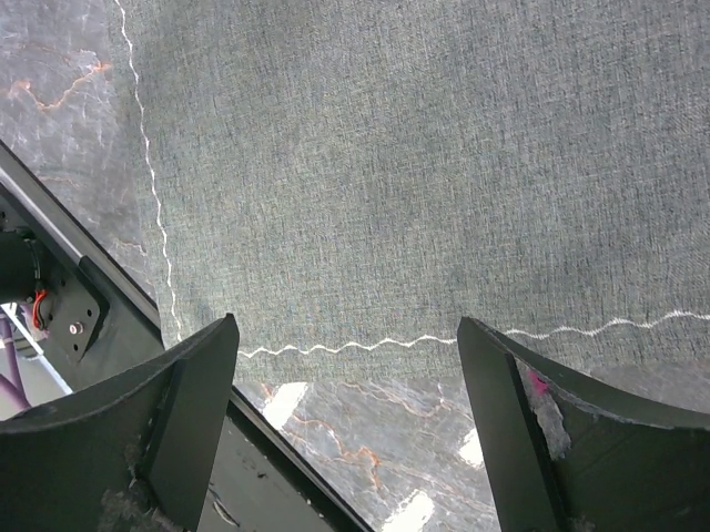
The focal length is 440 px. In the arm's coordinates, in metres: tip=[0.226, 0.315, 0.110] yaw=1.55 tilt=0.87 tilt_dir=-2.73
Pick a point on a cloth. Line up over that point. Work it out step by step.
Cloth: at (368, 172)
Going straight down, the gripper lands at: (427, 290)
Gap right in the image ≈ -0.034 m
Gap up in the image ≈ 0.064 m
Image right, in the arm's axes = (cos(yaw), sin(yaw)) = (cos(1.55), sin(1.55)) = (0.021, 1.000)
Image up, in the arm's axes = (-sin(yaw), cos(yaw)) = (-1.000, 0.021)
Move = gap right × image right + gap up × image up = -0.034 × (0.021, 1.000) + 0.064 × (-1.000, 0.021) = (-0.065, -0.033) m
Target = tip + move = (0.226, 0.315) + (-0.065, -0.033) = (0.161, 0.282) m
Length of the move = √((-0.065)² + (-0.033)²) = 0.073 m
Lined up already (within 0.02 m)? 0.073 ≥ 0.02, so no
